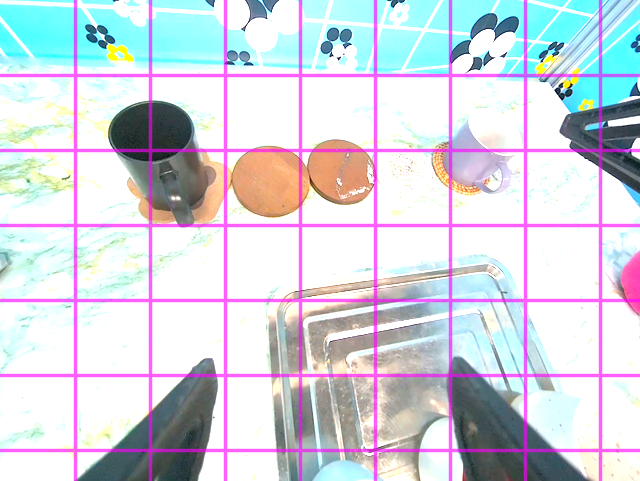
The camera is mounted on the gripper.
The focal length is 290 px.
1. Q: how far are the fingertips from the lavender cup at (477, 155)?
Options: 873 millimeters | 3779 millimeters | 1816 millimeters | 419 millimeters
419 millimeters
